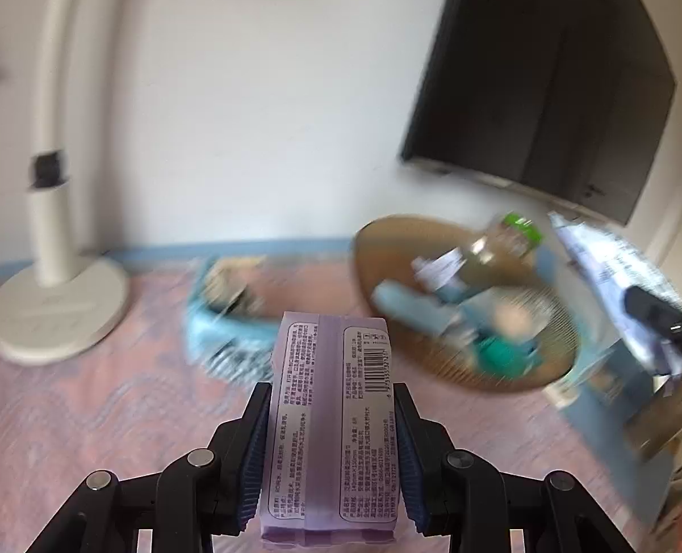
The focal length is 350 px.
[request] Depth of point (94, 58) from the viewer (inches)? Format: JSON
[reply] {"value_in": 9.2}
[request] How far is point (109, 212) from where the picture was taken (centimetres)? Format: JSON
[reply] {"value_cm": 33.9}
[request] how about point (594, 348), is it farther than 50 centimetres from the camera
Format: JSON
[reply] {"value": false}
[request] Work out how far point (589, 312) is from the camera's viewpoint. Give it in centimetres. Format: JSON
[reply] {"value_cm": 35.9}
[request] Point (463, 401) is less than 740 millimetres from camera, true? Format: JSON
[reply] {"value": true}
